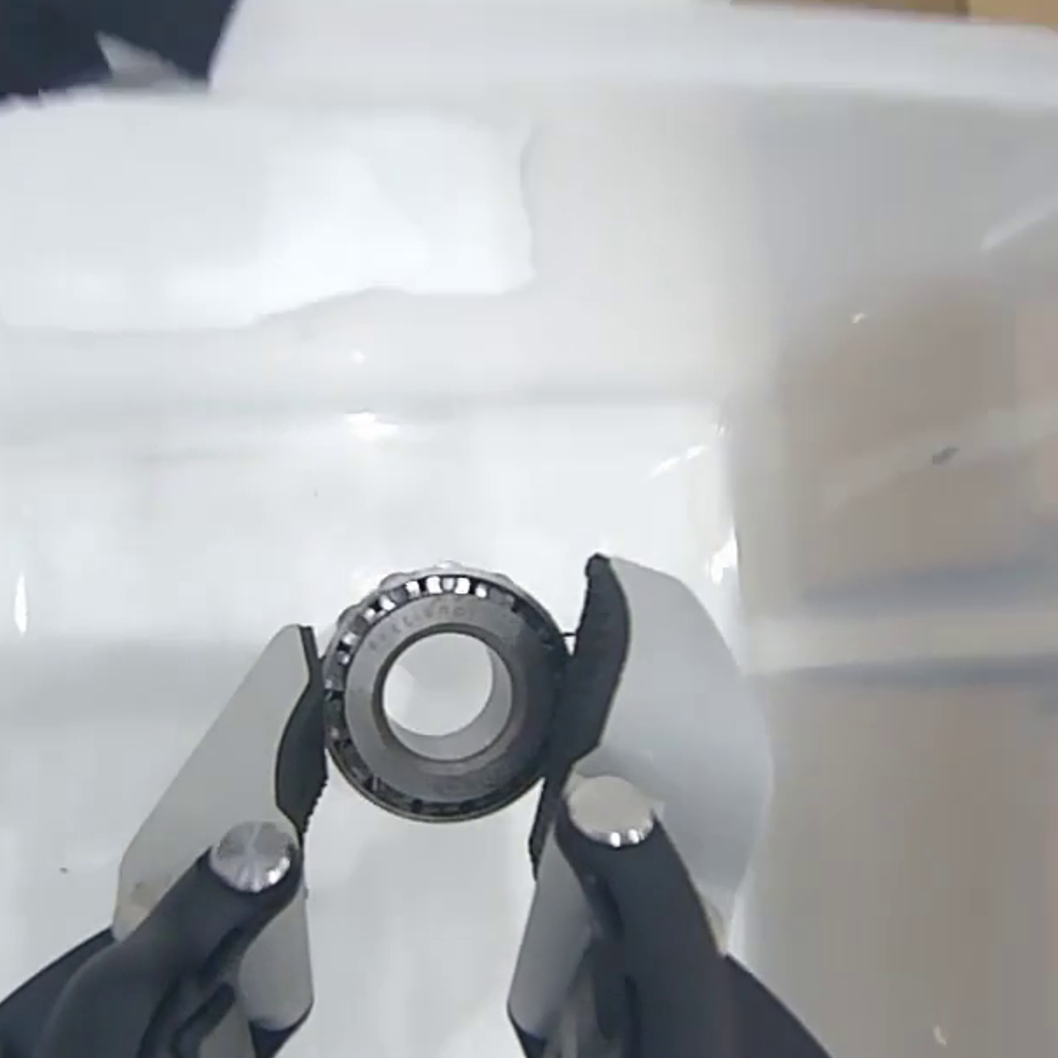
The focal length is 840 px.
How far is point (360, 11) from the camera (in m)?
0.077
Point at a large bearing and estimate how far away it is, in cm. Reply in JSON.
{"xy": [472, 770], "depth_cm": 12.6}
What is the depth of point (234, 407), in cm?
16.9
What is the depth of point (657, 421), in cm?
17.7
